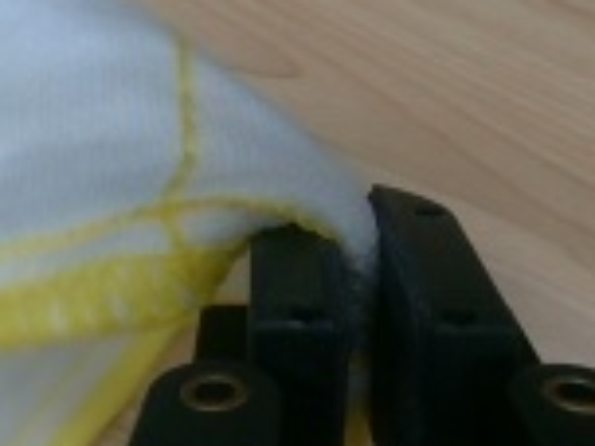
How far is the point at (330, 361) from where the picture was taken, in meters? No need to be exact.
Approximately 0.08 m
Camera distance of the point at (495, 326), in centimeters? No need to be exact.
Approximately 8 cm
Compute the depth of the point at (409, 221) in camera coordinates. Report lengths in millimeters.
Approximately 106 mm
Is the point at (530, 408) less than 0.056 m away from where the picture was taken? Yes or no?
No
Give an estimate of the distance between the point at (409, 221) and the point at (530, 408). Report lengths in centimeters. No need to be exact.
Approximately 4 cm
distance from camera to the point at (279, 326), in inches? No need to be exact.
Approximately 3 in
